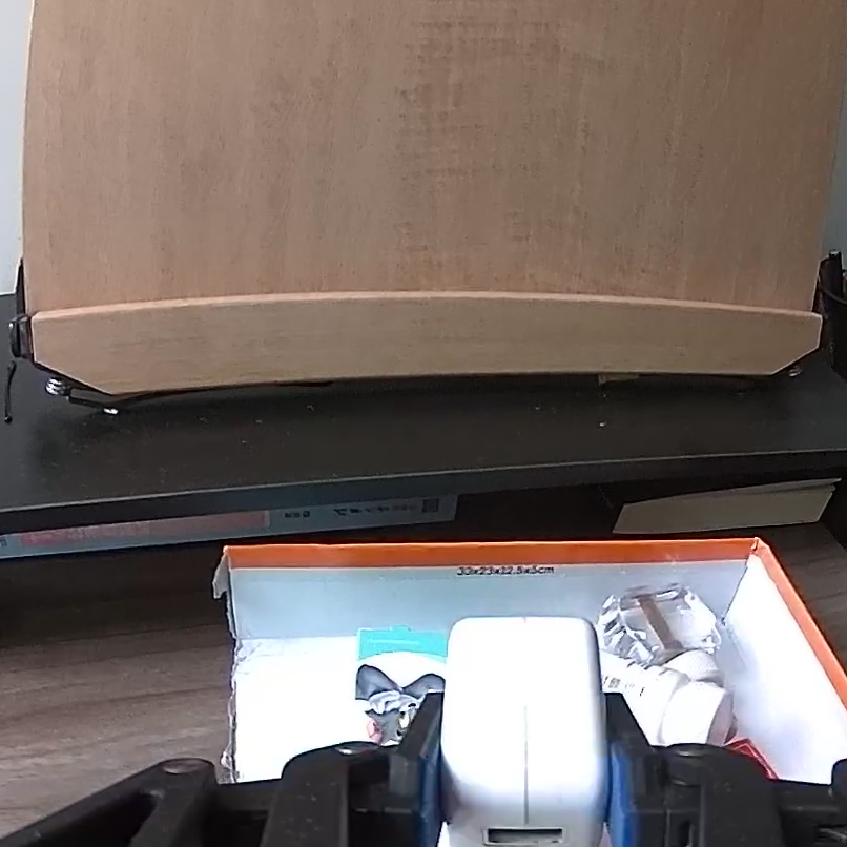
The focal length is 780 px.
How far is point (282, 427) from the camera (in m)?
0.30
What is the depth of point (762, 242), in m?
0.38
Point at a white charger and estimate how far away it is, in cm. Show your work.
Pixel: (525, 770)
Edges: (440, 749), (605, 749)
Size in pixels = 605 - 440 = 165 px
Real size: about 2.7 cm
Depth = focal length * real size / size in pixels = 780 * 2.7 / 165 = 12.8 cm
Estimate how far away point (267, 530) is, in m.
0.33
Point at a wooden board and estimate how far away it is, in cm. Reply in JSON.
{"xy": [332, 54], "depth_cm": 26.5}
